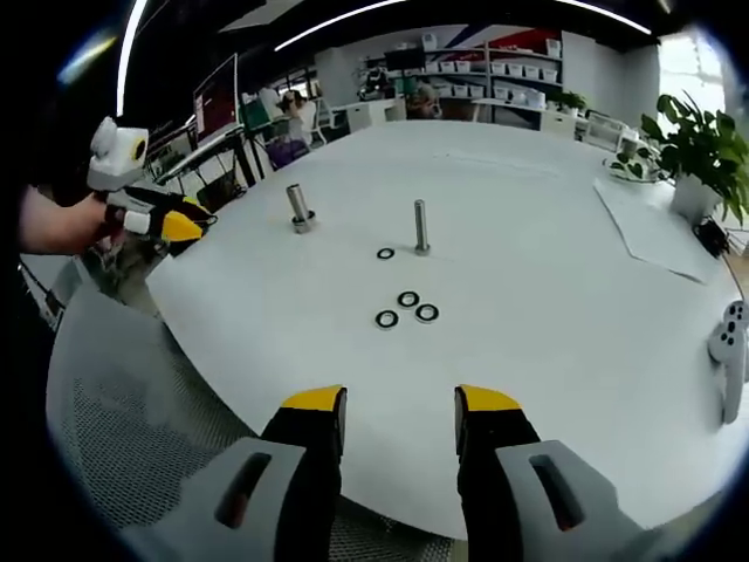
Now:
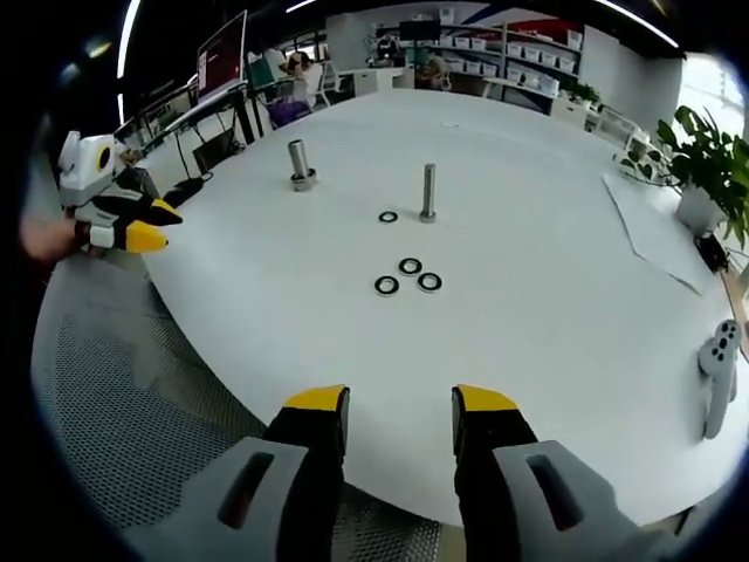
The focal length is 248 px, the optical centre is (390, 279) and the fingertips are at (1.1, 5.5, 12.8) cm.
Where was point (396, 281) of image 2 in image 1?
[395, 315]
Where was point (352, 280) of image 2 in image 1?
[354, 316]
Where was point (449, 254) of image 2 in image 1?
[446, 284]
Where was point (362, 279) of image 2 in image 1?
[362, 315]
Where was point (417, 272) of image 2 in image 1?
[414, 304]
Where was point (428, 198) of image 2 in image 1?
[421, 232]
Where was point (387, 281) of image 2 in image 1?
[387, 315]
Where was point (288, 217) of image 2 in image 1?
[289, 259]
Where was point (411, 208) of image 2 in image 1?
[406, 243]
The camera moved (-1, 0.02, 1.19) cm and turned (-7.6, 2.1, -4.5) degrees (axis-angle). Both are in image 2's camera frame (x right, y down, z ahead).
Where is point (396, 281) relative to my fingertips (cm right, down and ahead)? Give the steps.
In image 1: (395, 315)
Lens distortion: small
Without the rotation = (395, 315) rotated by (7.6, -2.1, 4.5) degrees = (384, 282)
Parallax in x = 384 - 396 = -12 px
Pixels from centre = 384 - 390 = -6 px
Depth = (focal length * move right - pixels from centre * move ahead) / parallax = (248 * (-1) - (-6) * 1.19) / (-12) = (-248 - (-7.14)) / (-12) = -240.86 / (-12) = 20.1 cm
Right of the camera = (x - centre x) * depth / focal length = (396 - 390) * 20.1 / 248 = 0.5 cm
Down from the camera = (y - centre y) * depth / focal length = (281 - 279) * 20.1 / 248 = 0.2 cm
From the fingertips = (right, down, depth) - fingertips = (0.5, 0.2, 20.1) - (1.1, 5.5, 12.8) = (-0.6, -5.3, 7.3) cm
Between the fingers? no
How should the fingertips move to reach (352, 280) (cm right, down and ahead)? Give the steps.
In image 1: (354, 316)
Lens distortion: small
Without the rotation = (354, 316) rotated by (7.6, -2.1, 4.5) degrees = (344, 280)
Parallax in x = 344 - 352 = -8 px, too small to triangulate
Depth by eye ≈ 20.3 cm
Right of the camera = (x - centre x) * depth / focal length = (352 - 390) * 20.3 / 248 = -3.1 cm
Down from the camera = (y - centre y) * depth / focal length = (280 - 279) * 20.3 / 248 = 0.1 cm
From the fingertips = (right, down, depth) - fingertips = (-3.1, 0.1, 20.3) - (1.1, 5.5, 12.8) = (-4.2, -5.4, 7.5) cm
Between the fingers? no
